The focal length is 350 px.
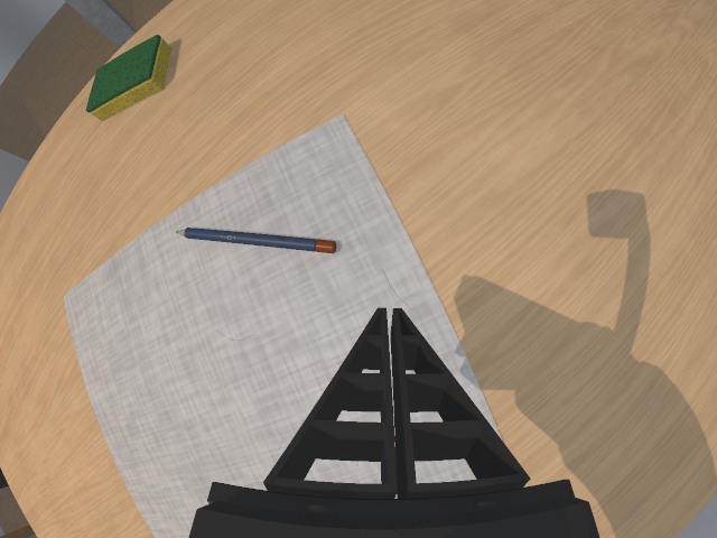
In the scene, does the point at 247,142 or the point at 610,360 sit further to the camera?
the point at 247,142

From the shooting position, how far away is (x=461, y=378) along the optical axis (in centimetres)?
18.6

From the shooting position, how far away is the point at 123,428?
217mm

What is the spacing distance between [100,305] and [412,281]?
252 mm

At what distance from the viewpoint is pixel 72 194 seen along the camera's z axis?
0.844ft

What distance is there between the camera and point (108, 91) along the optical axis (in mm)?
233

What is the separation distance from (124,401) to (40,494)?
0.274 m

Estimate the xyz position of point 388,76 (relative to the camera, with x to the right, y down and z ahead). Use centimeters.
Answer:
(2.1, -13.6, 21.7)

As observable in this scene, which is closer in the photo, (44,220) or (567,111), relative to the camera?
(567,111)

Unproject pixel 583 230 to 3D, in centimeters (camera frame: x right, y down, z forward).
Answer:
(14.2, -2.4, 18.5)

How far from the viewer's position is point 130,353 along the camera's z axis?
8.75 inches

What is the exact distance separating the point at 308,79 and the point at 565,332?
24.5 cm

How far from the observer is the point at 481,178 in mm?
199

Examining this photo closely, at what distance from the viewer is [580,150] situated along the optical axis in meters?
0.191

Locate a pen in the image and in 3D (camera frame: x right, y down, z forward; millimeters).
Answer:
[260, 240], at (-60, -18, 207)

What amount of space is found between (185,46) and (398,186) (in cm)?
25.7

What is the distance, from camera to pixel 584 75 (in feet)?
0.641

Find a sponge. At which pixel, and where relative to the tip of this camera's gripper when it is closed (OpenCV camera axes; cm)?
[129, 77], offset (-21.7, -19.2, 10.4)

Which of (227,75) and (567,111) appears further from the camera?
(227,75)
